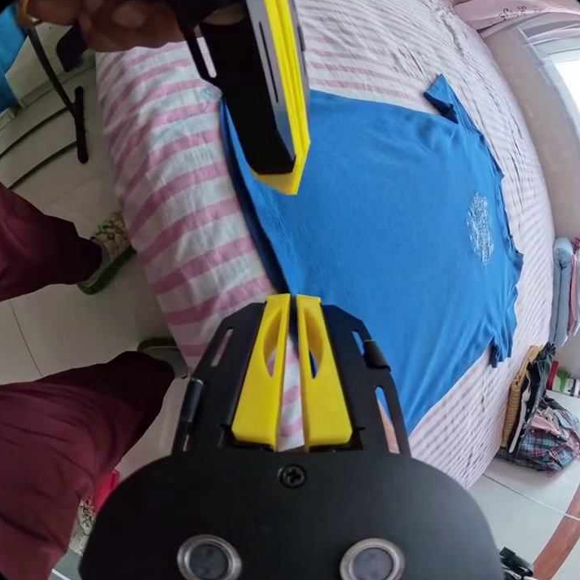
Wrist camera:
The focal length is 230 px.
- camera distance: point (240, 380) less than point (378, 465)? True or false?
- False.
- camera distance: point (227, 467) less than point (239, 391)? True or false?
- True.
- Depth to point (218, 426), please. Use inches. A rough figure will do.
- Roughly 2 in.
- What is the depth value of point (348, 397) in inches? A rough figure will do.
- Roughly 3 in.
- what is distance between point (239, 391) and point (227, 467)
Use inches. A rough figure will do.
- Roughly 1 in.
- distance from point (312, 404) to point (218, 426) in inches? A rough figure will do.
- Roughly 1 in.
